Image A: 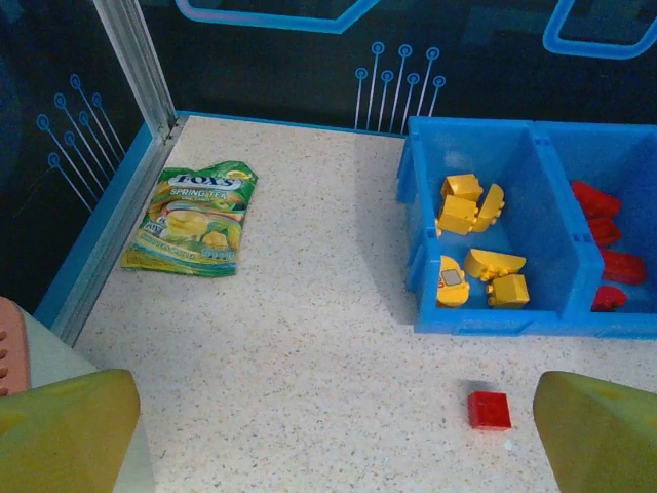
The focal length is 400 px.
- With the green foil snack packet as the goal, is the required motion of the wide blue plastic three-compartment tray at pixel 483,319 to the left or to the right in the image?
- Left.
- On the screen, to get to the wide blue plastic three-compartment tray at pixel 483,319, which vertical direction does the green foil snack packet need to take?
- Down.
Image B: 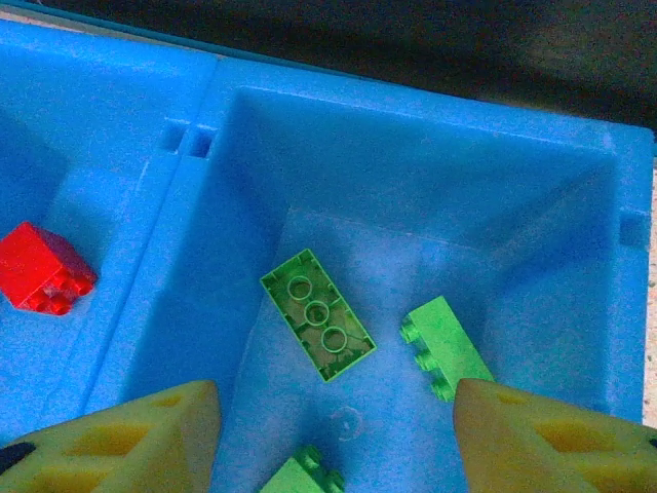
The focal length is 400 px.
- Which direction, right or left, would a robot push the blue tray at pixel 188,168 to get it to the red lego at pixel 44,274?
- Left.
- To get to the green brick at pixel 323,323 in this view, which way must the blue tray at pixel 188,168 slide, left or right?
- Right.
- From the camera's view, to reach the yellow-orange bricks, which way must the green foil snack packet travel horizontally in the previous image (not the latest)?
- Right.
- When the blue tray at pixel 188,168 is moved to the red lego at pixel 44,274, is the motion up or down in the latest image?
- Down.
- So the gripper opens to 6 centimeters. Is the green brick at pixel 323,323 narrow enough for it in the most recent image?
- Yes.
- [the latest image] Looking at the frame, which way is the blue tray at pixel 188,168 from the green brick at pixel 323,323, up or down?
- Up.
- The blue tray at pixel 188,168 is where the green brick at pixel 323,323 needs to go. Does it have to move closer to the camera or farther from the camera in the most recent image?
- Closer.
